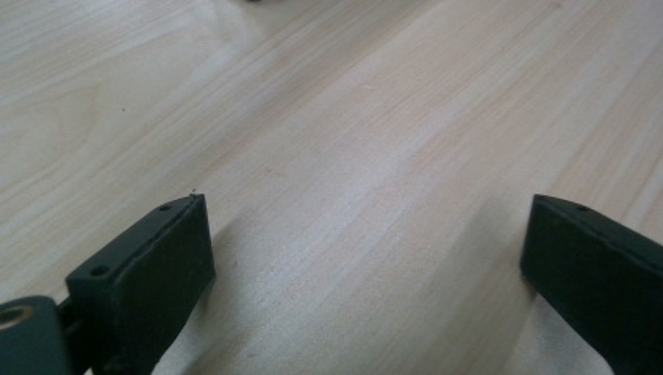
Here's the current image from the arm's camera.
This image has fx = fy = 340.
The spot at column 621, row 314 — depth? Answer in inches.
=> 2.4 inches
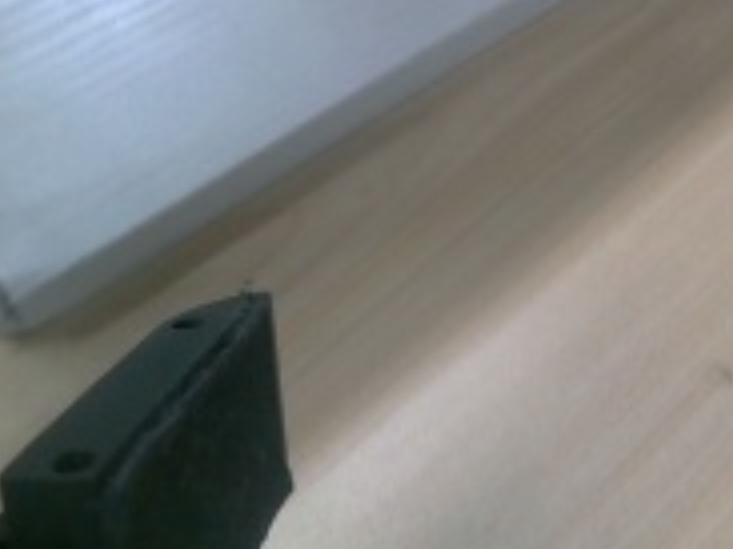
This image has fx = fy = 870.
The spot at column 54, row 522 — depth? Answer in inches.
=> 2.7 inches
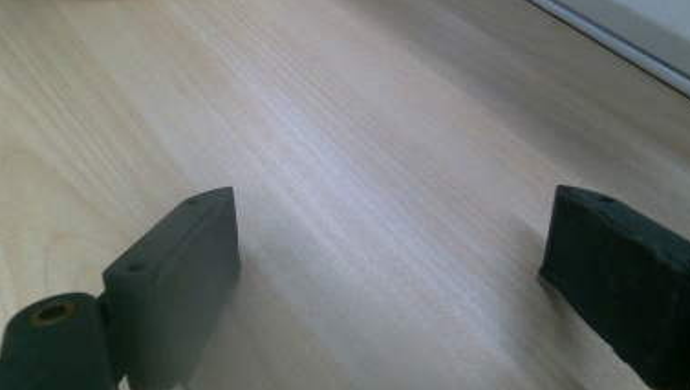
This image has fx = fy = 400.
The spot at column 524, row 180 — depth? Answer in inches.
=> 4.5 inches
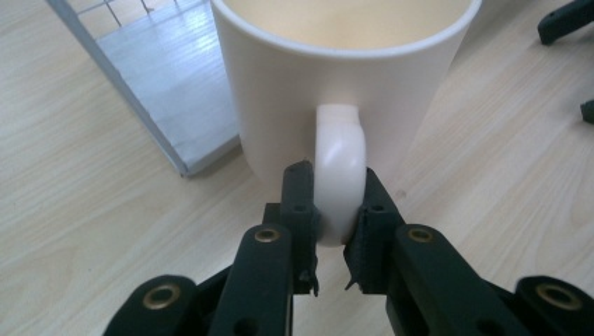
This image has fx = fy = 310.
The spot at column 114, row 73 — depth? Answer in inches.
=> 4.6 inches
